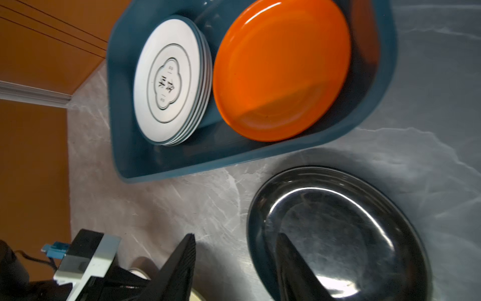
1. Determine whether the black plate at <353, 236> lies to the left or right of the gripper fingers in image coordinates.
right
2. To get the top plate at <283, 60> to the black plate at <353, 236>, which way does it have to go in the frame: down or up?
down
3. To align with the stationary gripper, must the top plate at <283, 60> move right?
no
